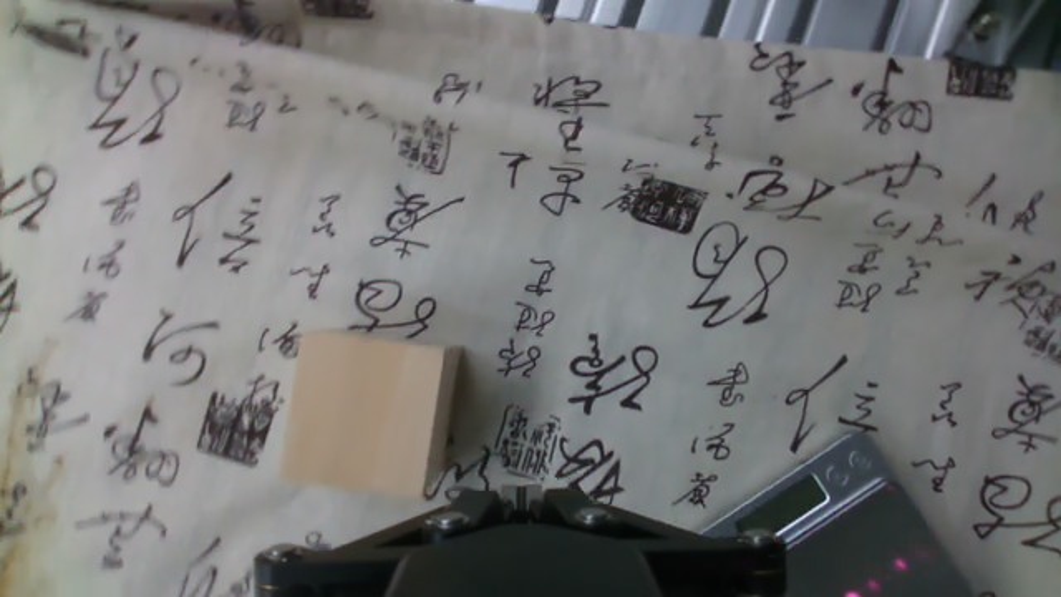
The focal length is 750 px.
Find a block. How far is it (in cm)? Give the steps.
Pixel: (373, 383)
Edge pixels: (357, 489), (381, 340)
Size in pixels = sqrt((381 - 357)**2 + (489 - 340)**2) = 151 px
Real size ~ 5.9 cm
Depth = focal length * real size / size in pixels = 750 * 5.9 / 151 = 29.3 cm
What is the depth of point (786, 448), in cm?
34.9
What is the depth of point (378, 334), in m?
0.358
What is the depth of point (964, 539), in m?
0.344
